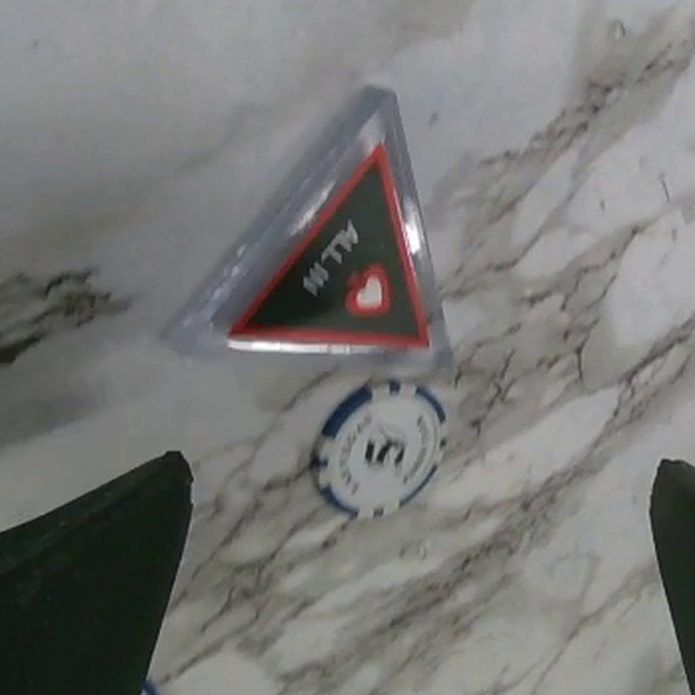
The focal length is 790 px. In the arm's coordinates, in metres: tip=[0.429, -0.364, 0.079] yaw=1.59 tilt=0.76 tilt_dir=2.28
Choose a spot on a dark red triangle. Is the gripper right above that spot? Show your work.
Dark red triangle: pixel (348, 290)
Spot straight below the gripper: (291, 384)
Error right in the image: about 0.011 m
Error up in the image: about 0.025 m
Image right, in the arm's axes = (cos(yaw), sin(yaw)) = (cos(1.59), sin(1.59)) = (-0.019, 1.000)
Image up, in the arm's axes = (-sin(yaw), cos(yaw)) = (-1.000, -0.019)
Move = error right * image right + error up * image up = 0.011 * (-0.019, 1.000) + 0.025 * (-1.000, -0.019) = (-0.025, 0.011) m
Target = tip + move = (0.429, -0.364) + (-0.025, 0.011) = (0.404, -0.353) m
Distance to move = sqrt((-0.025)^2 + 0.011^2) = 0.027 m
Lined up (within 0.02 m)? 0.027 >= 0.02, so no
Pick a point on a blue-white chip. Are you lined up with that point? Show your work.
Blue-white chip: pixel (378, 452)
Spot straight below the gripper: (291, 384)
Error right in the image: about 0.023 m
Error up in the image: about -0.025 m
Image right, in the arm's axes = (cos(yaw), sin(yaw)) = (cos(1.59), sin(1.59)) = (-0.019, 1.000)
Image up, in the arm's axes = (-sin(yaw), cos(yaw)) = (-1.000, -0.019)
Move = error right * image right + error up * image up = 0.023 * (-0.019, 1.000) + (-0.025) * (-1.000, -0.019) = (0.025, 0.023) m
Target = tip + move = (0.429, -0.364) + (0.025, 0.023) = (0.454, -0.341) m
Distance to move = sqrt(0.025^2 + 0.023^2) = 0.034 m
Lined up (within 0.02 m)? 0.034 >= 0.02, so no
